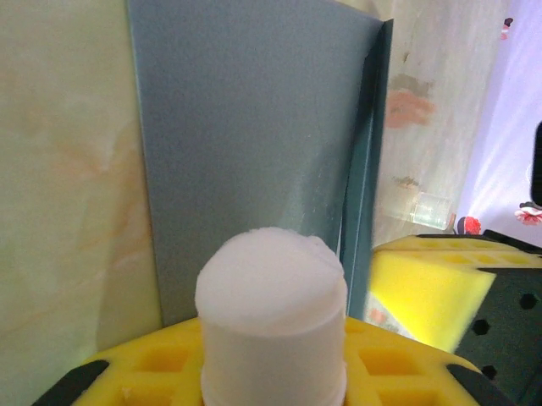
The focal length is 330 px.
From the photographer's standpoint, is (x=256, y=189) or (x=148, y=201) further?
(x=256, y=189)

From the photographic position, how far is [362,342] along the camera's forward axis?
72 mm

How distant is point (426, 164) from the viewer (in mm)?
260

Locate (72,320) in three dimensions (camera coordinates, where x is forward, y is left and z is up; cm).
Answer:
(6.1, 3.7, -2.2)

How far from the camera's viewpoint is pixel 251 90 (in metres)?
0.08

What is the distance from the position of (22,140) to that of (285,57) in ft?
0.22

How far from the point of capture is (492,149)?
1.633ft

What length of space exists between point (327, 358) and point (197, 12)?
0.07m

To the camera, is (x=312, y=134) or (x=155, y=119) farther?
(x=312, y=134)

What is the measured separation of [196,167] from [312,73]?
0.05 metres

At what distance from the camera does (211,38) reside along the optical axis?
0.231ft

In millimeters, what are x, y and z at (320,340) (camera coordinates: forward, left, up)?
(44, -7, -18)

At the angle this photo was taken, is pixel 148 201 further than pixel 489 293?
No

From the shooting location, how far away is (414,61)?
0.18 metres

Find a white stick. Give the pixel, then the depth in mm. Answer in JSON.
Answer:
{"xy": [271, 296], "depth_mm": 45}

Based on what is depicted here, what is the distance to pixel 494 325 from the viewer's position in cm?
11.0

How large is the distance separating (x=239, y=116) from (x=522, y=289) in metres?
0.11

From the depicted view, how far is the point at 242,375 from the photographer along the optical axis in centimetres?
4.5
